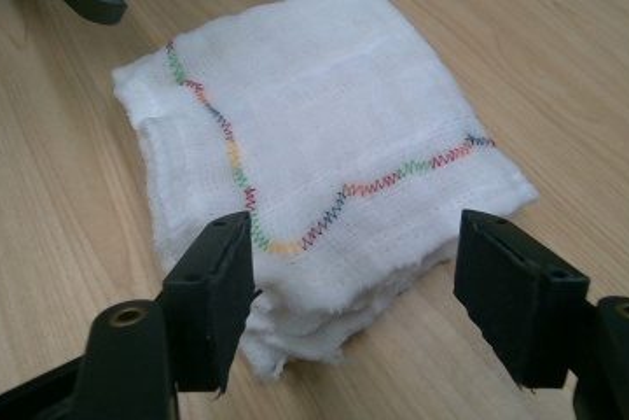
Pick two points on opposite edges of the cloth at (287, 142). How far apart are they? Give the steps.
Real size ≈ 13.8 cm
Edges: (202, 26), (397, 293)
Size in the image = sqrt((397 - 202)^2 + (293 - 26)^2) = 331 px
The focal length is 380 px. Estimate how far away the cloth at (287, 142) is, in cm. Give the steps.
Depth = focal length * real size / size in the image = 380 * 13.8 / 331 = 15.8 cm
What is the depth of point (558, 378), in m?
0.070
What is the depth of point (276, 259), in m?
0.124
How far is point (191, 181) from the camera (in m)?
0.128
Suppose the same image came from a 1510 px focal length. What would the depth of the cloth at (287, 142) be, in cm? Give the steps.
Depth = focal length * real size / size in the image = 1510 * 13.8 / 331 = 63.0 cm
